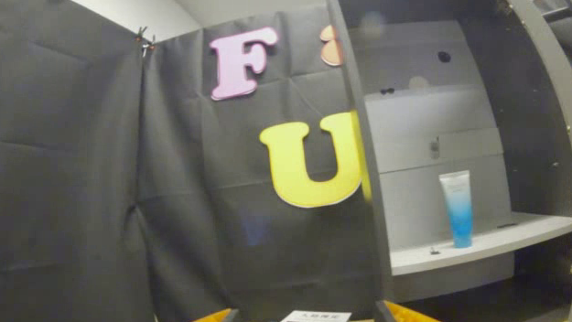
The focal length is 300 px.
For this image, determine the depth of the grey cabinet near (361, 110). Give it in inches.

Maybe 15.7 inches.

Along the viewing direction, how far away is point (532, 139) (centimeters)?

Its depth is about 44.9 centimeters.

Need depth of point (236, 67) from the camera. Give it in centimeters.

Estimated at 108.4 centimeters.

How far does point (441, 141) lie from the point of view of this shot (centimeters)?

Around 64.2 centimeters.

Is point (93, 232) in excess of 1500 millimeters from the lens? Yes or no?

no

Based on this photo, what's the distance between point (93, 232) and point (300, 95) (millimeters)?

It's about 869 millimeters.

